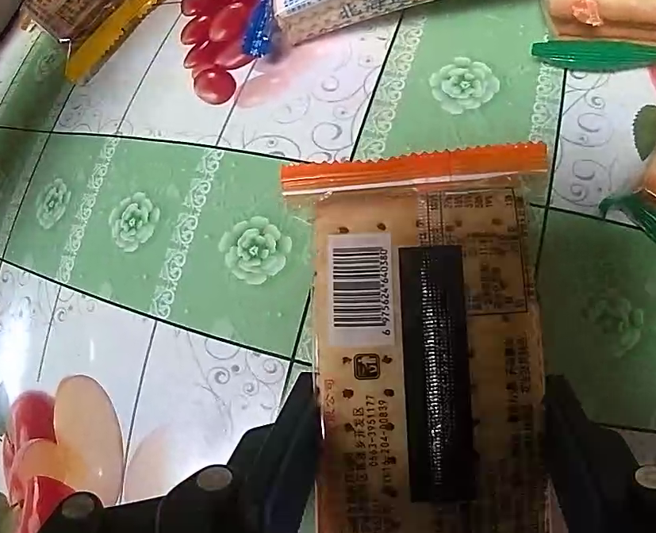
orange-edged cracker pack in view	Yes.
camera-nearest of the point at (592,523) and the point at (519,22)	The point at (592,523).
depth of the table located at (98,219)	6.2 in.
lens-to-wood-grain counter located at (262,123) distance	Not found.
